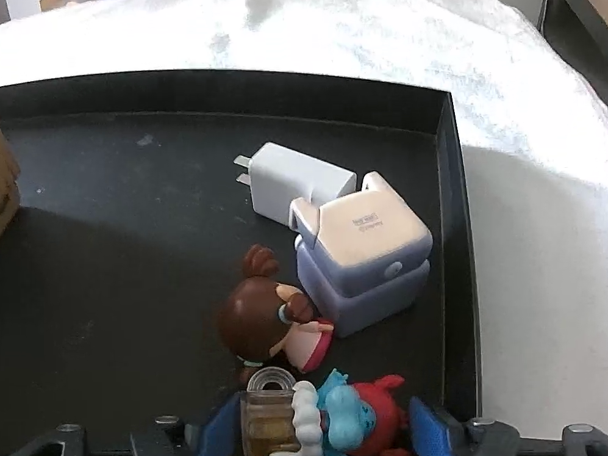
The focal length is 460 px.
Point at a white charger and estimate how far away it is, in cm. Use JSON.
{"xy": [299, 181], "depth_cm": 19.7}
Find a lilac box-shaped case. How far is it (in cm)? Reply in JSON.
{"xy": [366, 260], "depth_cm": 16.0}
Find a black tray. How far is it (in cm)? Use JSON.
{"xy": [100, 230], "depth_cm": 22.2}
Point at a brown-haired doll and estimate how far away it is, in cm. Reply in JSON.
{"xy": [265, 315], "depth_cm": 16.2}
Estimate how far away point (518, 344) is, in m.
0.19
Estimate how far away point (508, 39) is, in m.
0.41
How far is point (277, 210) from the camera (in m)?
0.22
